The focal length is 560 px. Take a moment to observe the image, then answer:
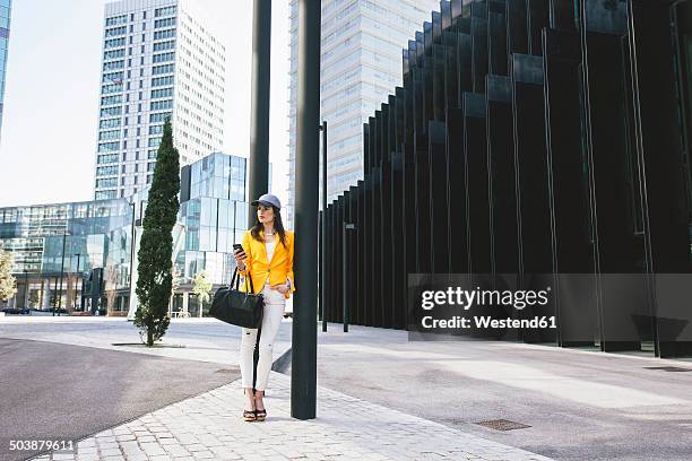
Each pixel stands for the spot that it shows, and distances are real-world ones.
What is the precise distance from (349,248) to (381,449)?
35073 mm

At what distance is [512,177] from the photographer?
2078 centimetres

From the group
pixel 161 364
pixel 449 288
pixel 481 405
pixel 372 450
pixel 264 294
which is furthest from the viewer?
pixel 449 288

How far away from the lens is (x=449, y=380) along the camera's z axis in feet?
31.0

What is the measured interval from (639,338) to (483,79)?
1322 centimetres

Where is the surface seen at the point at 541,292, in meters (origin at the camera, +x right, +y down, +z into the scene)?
(6.46, 2.04, 18.50)

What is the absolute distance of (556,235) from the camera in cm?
1650

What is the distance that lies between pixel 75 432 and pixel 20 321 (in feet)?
123

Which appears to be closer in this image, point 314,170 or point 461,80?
point 314,170

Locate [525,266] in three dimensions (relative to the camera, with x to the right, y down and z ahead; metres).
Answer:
(5.82, 1.16, 18.16)

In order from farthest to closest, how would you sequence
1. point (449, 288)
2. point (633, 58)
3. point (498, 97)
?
point (449, 288) > point (498, 97) > point (633, 58)

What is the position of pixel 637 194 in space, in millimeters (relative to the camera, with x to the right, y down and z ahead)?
(8856, -1083, 17000)

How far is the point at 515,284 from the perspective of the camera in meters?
20.2

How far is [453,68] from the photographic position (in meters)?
27.5

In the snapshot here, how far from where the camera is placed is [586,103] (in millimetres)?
15641

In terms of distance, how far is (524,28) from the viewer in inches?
831

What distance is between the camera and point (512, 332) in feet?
67.5

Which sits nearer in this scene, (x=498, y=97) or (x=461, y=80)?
(x=498, y=97)

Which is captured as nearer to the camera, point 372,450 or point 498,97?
point 372,450

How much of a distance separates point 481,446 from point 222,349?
1106 cm

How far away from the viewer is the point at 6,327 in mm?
27172

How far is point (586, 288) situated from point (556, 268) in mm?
1180

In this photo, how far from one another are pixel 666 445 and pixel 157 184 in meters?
13.2
